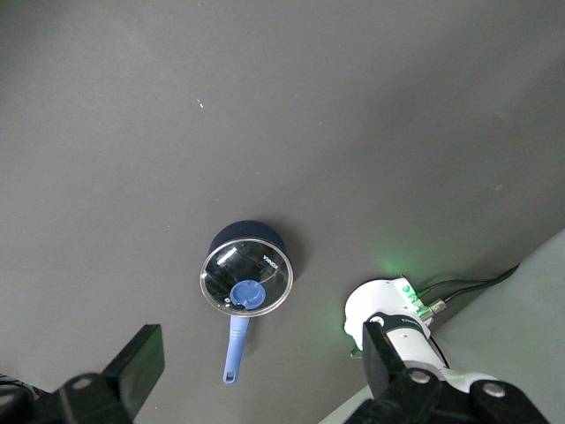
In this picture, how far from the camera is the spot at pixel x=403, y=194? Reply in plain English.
As far as I can tell, the spot at pixel x=403, y=194 is 59.9 centimetres from the camera.
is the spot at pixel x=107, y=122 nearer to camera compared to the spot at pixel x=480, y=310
yep
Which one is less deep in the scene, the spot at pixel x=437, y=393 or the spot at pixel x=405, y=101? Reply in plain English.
Of the spot at pixel x=405, y=101 and the spot at pixel x=437, y=393, the one nearer the lens is the spot at pixel x=437, y=393.
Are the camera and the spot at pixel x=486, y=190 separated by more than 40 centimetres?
yep
